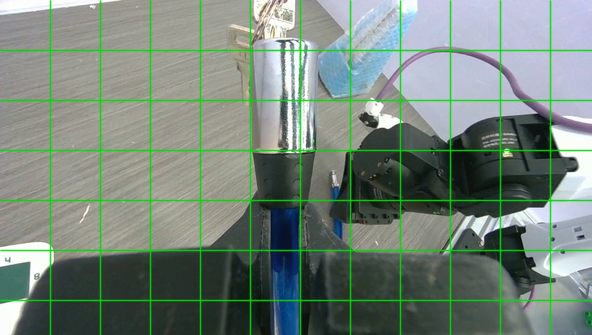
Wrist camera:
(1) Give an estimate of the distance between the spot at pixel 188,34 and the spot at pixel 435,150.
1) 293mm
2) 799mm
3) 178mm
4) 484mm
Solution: 4
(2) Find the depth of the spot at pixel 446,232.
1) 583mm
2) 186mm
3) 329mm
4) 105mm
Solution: 1
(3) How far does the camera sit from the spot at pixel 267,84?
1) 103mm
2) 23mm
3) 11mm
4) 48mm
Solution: 1
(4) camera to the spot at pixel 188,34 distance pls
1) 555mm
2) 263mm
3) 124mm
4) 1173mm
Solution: 1
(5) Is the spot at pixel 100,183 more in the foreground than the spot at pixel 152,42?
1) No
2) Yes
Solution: 2
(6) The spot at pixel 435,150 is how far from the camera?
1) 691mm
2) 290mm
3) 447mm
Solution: 2
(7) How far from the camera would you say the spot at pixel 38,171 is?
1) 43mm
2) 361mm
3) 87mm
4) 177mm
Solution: 2
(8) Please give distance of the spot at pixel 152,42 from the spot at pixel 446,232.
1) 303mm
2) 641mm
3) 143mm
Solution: 2
